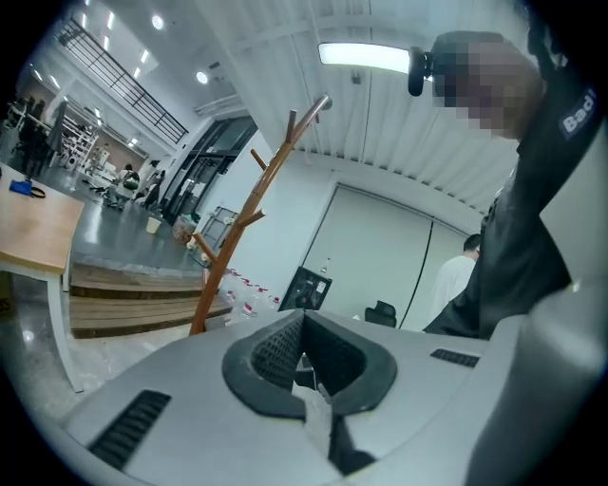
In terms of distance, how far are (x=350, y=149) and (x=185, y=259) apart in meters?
3.22

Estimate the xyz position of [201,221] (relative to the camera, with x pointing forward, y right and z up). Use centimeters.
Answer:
(247.7, -202.1, 38.9)

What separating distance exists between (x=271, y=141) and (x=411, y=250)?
2.88m

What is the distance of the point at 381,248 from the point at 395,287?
602mm

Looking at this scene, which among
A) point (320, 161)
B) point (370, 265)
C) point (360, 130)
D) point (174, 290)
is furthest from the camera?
point (320, 161)

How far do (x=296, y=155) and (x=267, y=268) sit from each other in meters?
2.07

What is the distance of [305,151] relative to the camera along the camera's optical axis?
226.6 cm

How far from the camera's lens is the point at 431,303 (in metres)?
1.61

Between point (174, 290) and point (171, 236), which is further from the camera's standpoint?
point (171, 236)

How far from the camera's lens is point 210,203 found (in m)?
2.57

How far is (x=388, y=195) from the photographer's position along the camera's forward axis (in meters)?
2.07

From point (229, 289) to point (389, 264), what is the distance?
2379mm

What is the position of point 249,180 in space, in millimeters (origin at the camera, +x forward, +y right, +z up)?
(2524, -1044, 1158)

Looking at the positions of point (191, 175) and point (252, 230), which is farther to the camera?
point (191, 175)

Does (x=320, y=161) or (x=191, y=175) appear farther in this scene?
(x=191, y=175)

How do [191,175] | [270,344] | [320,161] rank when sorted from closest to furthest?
[270,344] → [320,161] → [191,175]

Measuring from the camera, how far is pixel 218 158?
3.35 meters

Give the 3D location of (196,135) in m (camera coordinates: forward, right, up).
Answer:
(3.693, -3.854, 3.800)

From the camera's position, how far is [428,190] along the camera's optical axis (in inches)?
68.83

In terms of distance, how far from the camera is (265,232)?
2.26 m

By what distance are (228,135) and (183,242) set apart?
351.6cm

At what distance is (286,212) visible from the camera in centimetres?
227.6

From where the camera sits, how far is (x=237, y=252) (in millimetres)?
2262
